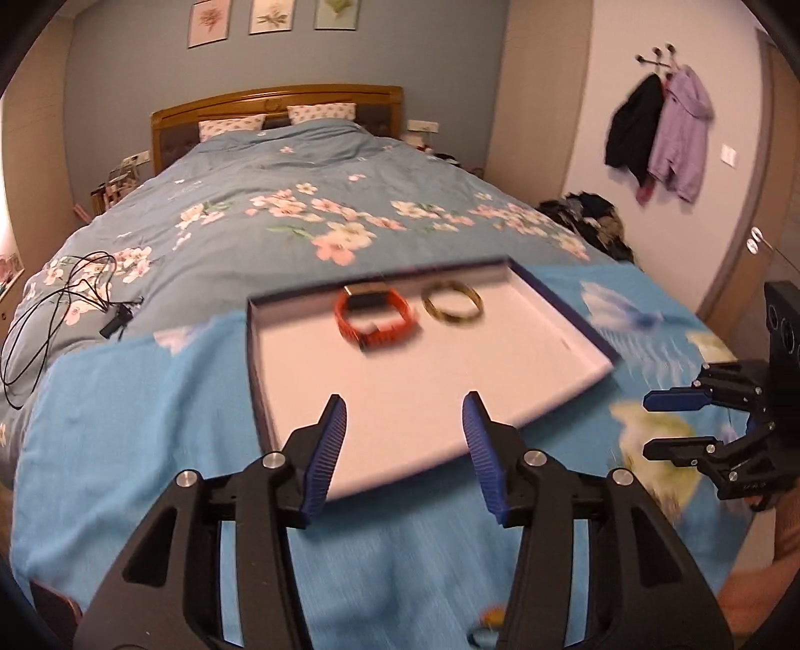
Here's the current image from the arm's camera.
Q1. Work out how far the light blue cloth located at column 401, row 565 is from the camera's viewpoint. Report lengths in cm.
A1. About 13.1 cm.

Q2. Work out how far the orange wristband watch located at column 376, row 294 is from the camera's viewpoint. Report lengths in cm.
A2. About 28.8 cm.

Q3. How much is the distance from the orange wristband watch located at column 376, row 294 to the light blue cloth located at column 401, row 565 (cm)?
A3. About 22.5 cm.

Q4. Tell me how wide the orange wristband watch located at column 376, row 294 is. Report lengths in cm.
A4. About 6.9 cm.

